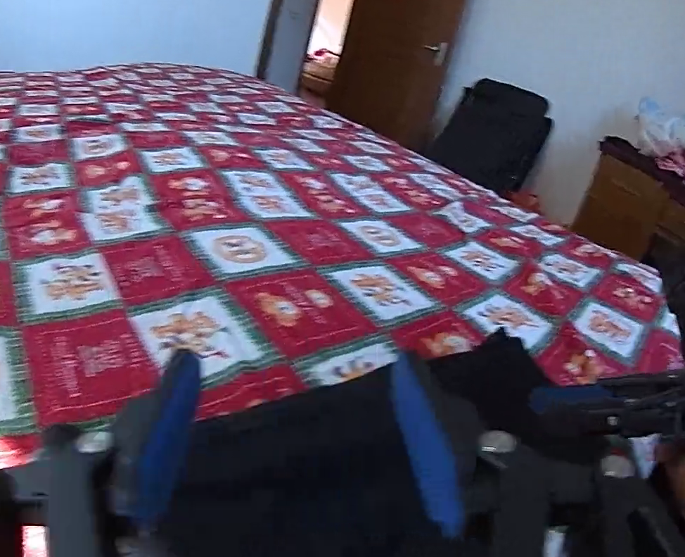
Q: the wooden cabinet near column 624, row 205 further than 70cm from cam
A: Yep.
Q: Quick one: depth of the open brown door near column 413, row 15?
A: 237.9cm.
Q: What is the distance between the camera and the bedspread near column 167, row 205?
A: 45.6cm.
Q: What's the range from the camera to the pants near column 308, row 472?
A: 21.6cm.
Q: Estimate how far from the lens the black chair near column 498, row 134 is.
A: 215.1cm.
